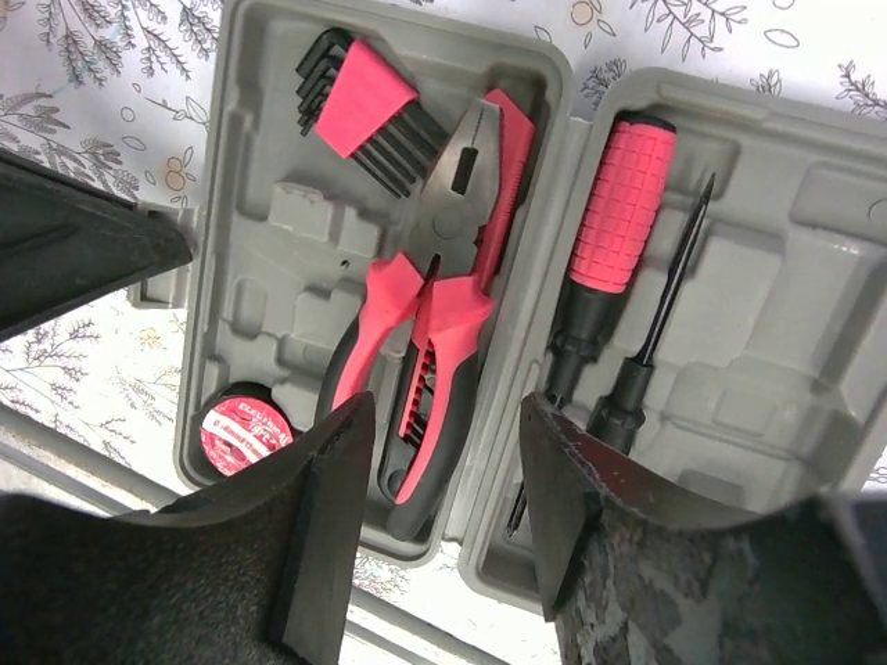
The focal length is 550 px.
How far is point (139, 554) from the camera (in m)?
0.043
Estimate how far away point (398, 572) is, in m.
0.255
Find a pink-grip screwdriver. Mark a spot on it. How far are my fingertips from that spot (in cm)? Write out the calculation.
Where the fingertips would meet: pixel (445, 406), depth ~ 14.9 cm
Pink-grip screwdriver: pixel (632, 173), depth ~ 16.9 cm
Forward = object depth - fingertip depth = 16.9 - 14.9 = 2.0 cm
Right of the fingertips ~ 5.8 cm
Down from the fingertips ~ -7.0 cm
Straight-line distance = sqrt(forward**2 + right**2 + down**2) = sqrt(2.0**2 + 5.8**2 + (-7.0)**2) = 9.3 cm
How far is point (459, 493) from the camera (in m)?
0.216
